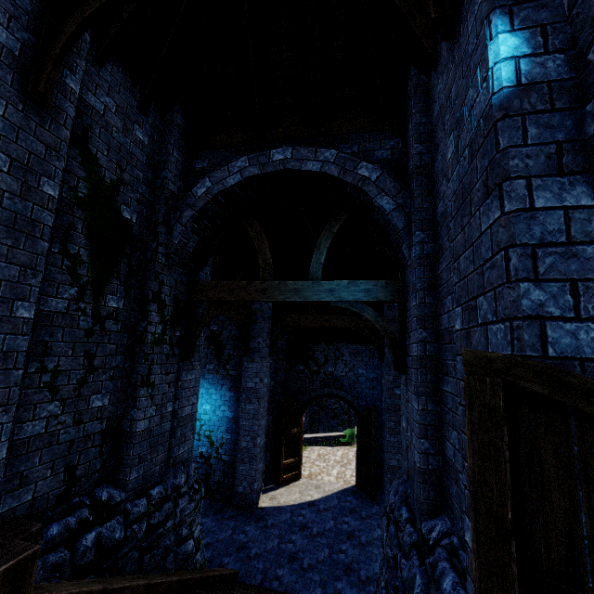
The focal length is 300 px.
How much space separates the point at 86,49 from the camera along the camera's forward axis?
4.08 m

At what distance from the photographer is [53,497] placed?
3.93m

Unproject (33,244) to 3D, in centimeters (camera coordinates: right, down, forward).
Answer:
(-302, -60, 341)

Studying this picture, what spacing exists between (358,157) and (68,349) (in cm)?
559

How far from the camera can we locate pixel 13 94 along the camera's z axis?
321cm

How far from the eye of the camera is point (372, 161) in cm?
539

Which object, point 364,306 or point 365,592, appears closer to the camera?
point 364,306

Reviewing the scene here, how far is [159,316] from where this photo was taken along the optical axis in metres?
5.50

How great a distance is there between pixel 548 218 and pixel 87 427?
5.76 meters

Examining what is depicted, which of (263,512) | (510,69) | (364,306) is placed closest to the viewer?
(510,69)

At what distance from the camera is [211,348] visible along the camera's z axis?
1208 centimetres

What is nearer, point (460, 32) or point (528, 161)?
point (528, 161)

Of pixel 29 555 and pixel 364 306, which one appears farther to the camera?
pixel 364 306

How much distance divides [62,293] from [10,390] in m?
1.34

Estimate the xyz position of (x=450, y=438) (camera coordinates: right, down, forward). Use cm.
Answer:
(182, 168, 353)

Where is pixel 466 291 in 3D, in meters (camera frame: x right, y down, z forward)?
(1.22, -0.04, 2.14)

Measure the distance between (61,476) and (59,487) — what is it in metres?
0.14

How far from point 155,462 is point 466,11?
7177mm

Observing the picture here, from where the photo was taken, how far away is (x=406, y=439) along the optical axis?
16.7 feet

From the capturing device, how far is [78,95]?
4.23 meters

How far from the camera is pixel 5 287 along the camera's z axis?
3143 mm

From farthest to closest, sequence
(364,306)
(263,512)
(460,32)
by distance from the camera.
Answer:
1. (263,512)
2. (364,306)
3. (460,32)

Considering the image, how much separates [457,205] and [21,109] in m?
4.62
